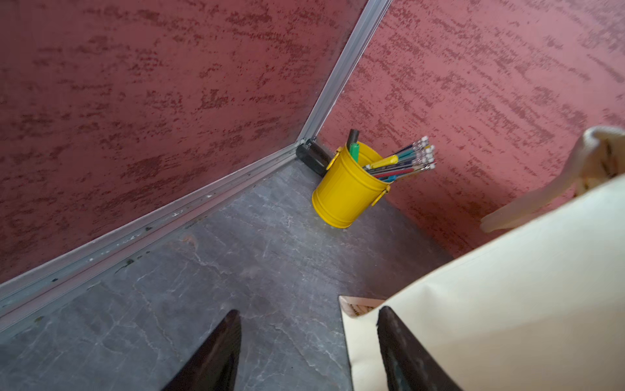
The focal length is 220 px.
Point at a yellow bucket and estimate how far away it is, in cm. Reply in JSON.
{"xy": [348, 189], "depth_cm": 34.3}
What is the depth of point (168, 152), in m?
0.255
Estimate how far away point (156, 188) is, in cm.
27.6
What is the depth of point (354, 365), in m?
0.246
